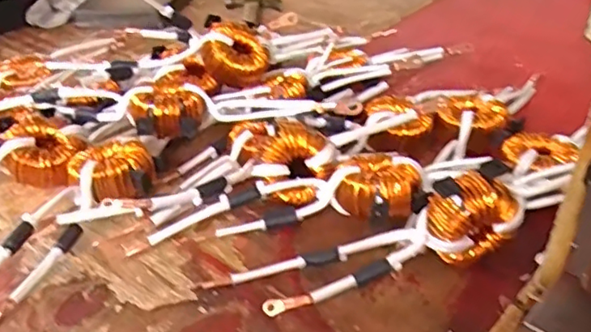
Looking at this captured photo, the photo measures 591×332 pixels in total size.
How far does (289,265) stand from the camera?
49.9 cm

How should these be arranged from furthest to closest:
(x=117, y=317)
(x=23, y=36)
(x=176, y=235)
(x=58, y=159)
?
(x=23, y=36) → (x=58, y=159) → (x=176, y=235) → (x=117, y=317)

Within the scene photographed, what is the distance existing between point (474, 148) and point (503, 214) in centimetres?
15.8

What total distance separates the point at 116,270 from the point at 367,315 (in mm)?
224

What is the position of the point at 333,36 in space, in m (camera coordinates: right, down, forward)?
(0.048, -0.164, 0.738)

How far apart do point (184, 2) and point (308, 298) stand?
2.282 feet

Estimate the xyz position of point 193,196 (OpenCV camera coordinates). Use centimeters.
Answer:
(-8.7, 2.6, 49.3)

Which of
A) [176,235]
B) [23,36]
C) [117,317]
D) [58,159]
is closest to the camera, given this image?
[117,317]

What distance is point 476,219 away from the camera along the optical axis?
0.470 meters

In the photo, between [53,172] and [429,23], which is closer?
[53,172]

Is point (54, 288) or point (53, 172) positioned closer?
point (54, 288)

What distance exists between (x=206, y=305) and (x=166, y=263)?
0.219 feet

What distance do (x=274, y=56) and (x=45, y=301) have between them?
1.201ft

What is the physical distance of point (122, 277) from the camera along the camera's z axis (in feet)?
1.670

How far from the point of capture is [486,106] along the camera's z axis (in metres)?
0.646

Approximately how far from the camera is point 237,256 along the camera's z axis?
53.6 centimetres

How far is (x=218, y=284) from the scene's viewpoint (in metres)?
0.495

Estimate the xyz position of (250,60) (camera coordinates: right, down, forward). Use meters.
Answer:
(-0.050, -0.118, 0.647)

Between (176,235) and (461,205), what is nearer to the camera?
(461,205)

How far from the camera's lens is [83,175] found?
54.6 cm

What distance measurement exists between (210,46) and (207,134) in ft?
0.327

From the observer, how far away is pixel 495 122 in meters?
0.621

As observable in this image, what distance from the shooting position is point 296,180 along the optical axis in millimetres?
534
